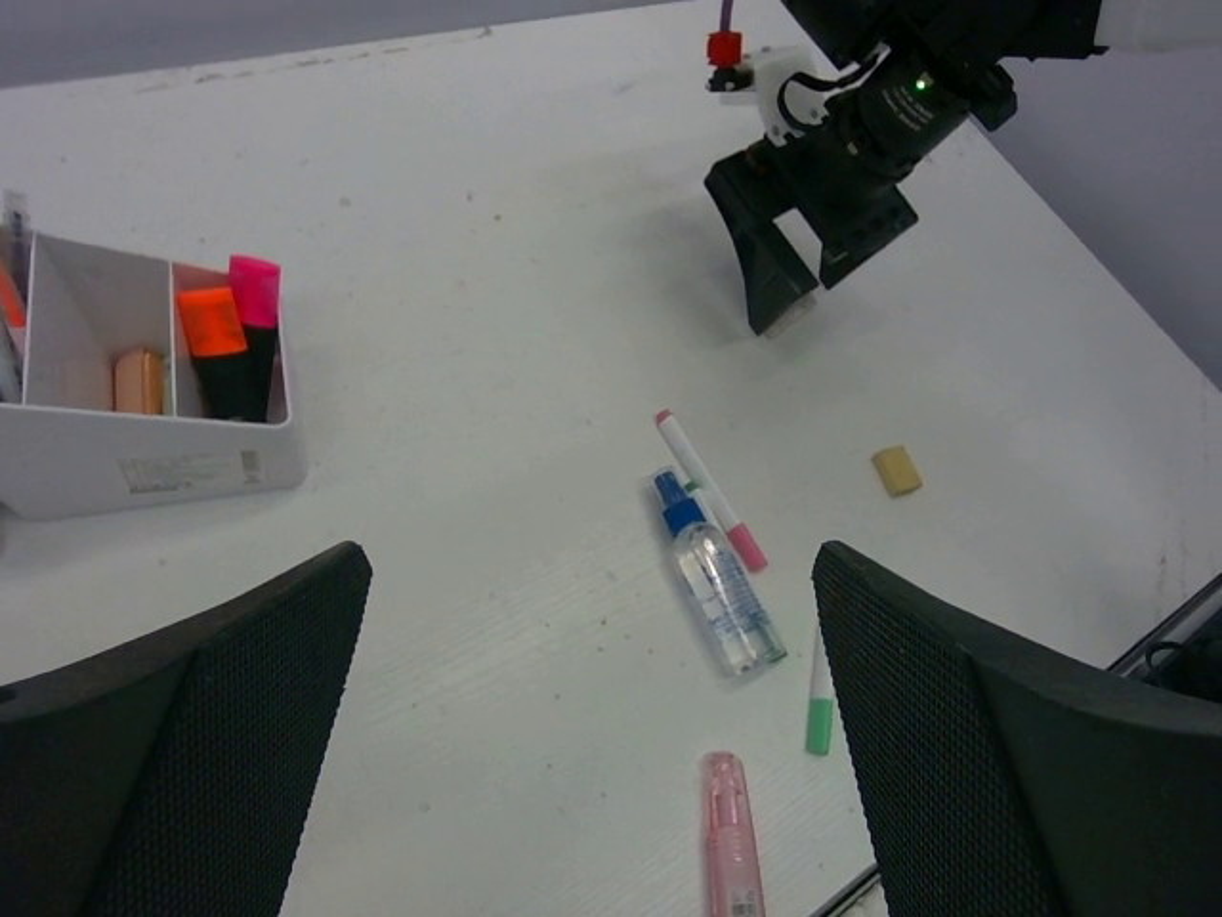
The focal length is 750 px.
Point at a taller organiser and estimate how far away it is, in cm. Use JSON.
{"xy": [73, 457], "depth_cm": 34.1}
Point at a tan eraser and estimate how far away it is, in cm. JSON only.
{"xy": [892, 463], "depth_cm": 52.4}
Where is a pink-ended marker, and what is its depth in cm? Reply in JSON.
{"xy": [736, 530], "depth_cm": 47.4}
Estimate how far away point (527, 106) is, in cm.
61.7
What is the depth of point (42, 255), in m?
0.34
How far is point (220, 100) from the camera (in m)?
0.54
